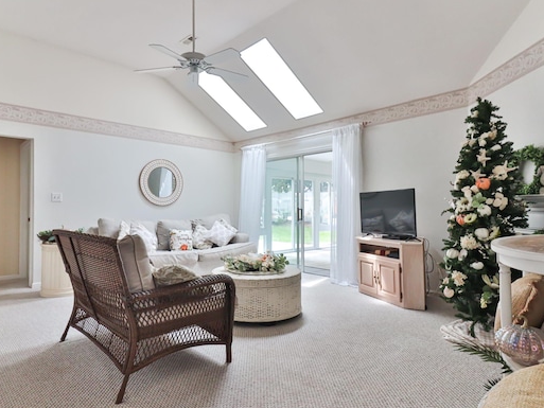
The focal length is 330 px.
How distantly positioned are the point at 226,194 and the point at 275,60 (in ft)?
9.39

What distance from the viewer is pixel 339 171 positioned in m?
5.18

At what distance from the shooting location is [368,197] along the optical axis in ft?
15.3

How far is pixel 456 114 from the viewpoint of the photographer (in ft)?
14.0

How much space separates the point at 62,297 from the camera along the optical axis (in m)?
4.16

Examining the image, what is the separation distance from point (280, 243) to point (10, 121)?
4740mm

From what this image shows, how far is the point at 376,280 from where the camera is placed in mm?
4270

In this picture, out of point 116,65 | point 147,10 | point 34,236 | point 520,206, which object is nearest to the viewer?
point 520,206

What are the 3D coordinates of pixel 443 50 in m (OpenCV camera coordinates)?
(1.93, -1.73, 3.81)

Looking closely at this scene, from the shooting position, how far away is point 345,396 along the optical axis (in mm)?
2014

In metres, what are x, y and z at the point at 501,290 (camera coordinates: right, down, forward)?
(0.86, 0.33, 1.27)

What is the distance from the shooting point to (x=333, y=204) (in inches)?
212

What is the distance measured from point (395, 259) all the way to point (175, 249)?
3.18 meters

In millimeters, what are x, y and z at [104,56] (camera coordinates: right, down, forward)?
(-2612, -2290, 5024)

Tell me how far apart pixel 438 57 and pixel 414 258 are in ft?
7.67

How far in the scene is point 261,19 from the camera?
4158 mm

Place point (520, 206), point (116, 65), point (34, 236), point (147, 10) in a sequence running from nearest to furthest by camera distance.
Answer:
point (520, 206), point (147, 10), point (34, 236), point (116, 65)

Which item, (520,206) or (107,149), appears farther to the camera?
(107,149)

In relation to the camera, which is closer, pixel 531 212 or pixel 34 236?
pixel 531 212

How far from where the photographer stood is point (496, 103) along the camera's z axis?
3.68 m

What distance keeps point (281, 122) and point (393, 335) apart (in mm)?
4071

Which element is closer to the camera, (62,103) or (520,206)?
(520,206)

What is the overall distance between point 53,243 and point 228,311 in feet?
10.3
